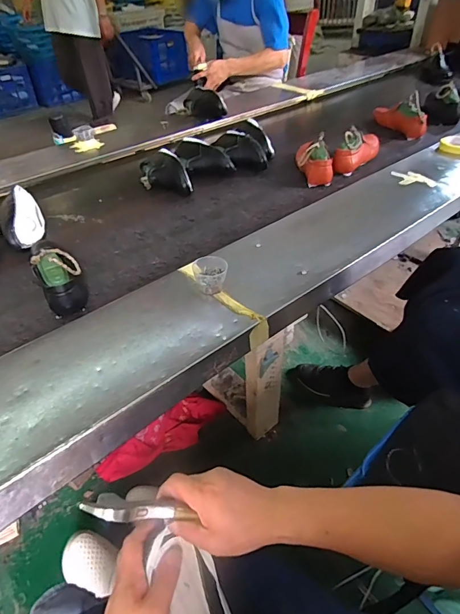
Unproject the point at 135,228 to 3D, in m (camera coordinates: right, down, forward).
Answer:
(-0.241, -0.200, 1.002)

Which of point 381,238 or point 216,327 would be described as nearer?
point 216,327

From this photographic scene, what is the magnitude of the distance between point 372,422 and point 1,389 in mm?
1087

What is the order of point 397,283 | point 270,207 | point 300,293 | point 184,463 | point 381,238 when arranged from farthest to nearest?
point 397,283
point 184,463
point 270,207
point 381,238
point 300,293

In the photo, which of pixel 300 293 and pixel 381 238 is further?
pixel 381 238

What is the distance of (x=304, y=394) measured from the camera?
1.38 metres

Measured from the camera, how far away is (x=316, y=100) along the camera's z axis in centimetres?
183.1

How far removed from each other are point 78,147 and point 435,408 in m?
1.33

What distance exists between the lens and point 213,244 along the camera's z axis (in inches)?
37.39

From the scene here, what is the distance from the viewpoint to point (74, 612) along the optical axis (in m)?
0.54

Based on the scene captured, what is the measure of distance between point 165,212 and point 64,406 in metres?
0.64

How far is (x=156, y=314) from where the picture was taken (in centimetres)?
69.5

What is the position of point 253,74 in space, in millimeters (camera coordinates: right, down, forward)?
(109, -1070, 1813)

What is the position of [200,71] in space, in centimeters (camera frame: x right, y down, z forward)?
(-13.6, -107.0, 179.2)

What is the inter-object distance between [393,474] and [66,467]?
50.0 cm

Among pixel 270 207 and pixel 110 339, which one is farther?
pixel 270 207

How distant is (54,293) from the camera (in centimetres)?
73.0

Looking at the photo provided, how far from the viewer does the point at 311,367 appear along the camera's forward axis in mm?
1450

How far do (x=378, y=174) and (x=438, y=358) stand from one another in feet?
1.74

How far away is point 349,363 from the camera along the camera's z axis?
149.5 cm

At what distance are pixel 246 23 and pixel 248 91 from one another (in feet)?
0.92

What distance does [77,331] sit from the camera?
2.229 ft

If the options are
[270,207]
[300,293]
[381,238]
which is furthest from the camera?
[270,207]
